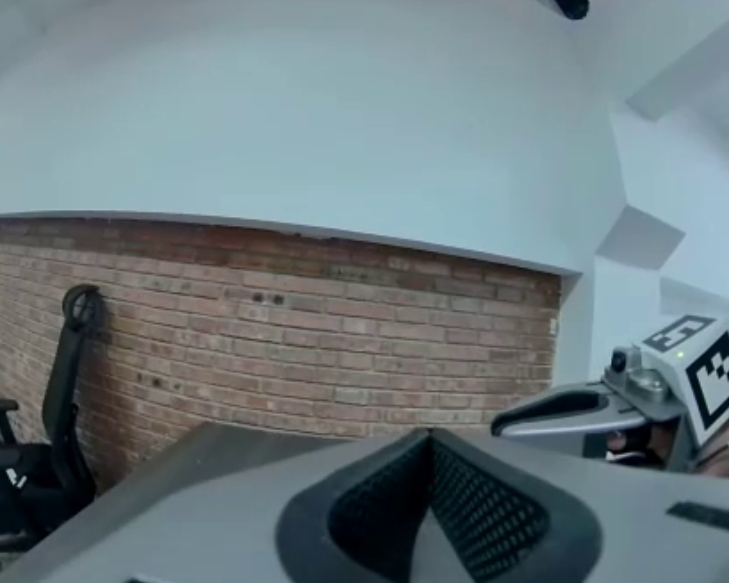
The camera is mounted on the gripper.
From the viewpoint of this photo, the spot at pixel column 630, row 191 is 57.3 centimeters away.
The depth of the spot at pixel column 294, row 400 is 88.1 centimeters.
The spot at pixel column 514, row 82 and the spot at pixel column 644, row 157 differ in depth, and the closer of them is the spot at pixel column 644, row 157.
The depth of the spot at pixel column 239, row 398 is 88.4 centimeters.
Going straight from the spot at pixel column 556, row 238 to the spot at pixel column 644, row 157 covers 48.7 centimeters.
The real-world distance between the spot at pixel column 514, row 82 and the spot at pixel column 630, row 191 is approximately 66.2 centimeters.
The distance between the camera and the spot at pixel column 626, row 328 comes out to 68.1 centimeters.
